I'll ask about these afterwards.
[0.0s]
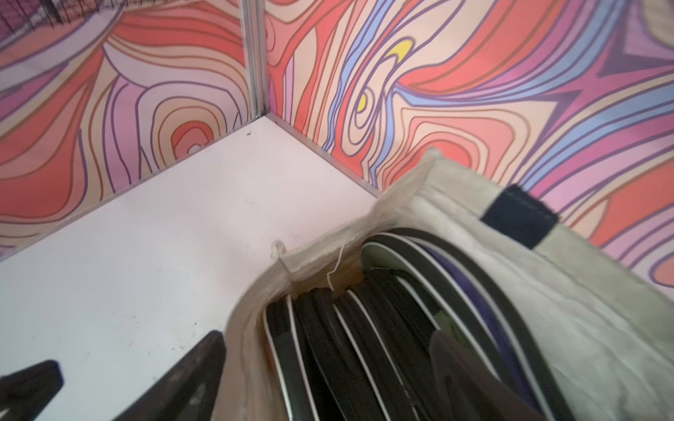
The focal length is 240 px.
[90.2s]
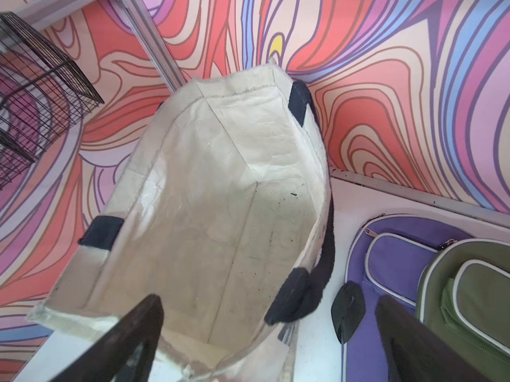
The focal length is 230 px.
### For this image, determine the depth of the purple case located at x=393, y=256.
0.327 m

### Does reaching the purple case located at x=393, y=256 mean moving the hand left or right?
right

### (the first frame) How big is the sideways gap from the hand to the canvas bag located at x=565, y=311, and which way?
0.167 m to the right

